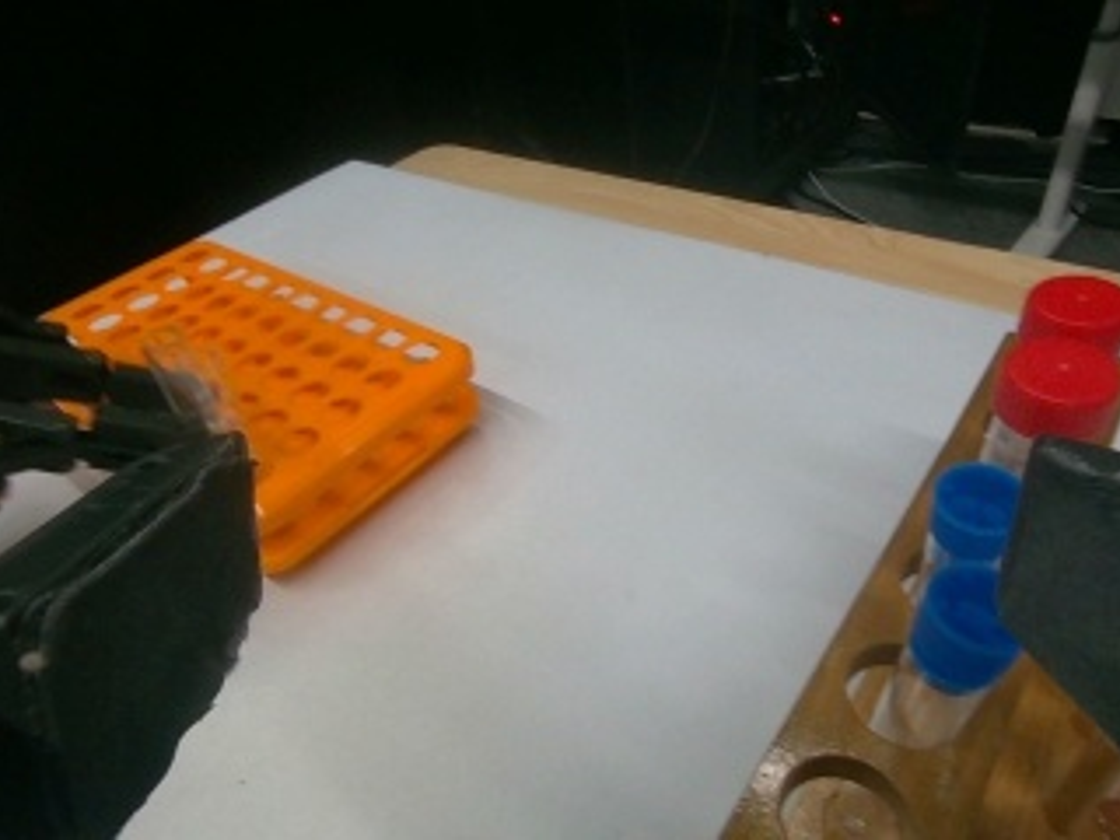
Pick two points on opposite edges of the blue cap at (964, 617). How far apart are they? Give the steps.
Actual span ≈ 2.0 cm
Edge pixels: (964, 565), (964, 691)
Span in pixels = 691 − 565 = 126 px
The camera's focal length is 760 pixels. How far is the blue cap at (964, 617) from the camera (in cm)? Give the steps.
Distance from the camera = focal length × actual span / span in pixels = 760 × 2.0 / 126 = 12.1 cm
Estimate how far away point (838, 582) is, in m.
0.271
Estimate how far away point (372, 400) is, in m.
0.313
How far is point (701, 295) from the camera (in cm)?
42.7
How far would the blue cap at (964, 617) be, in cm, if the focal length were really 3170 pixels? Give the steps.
Distance from the camera = focal length × actual span / span in pixels = 3170 × 2.0 / 126 = 50.3 cm
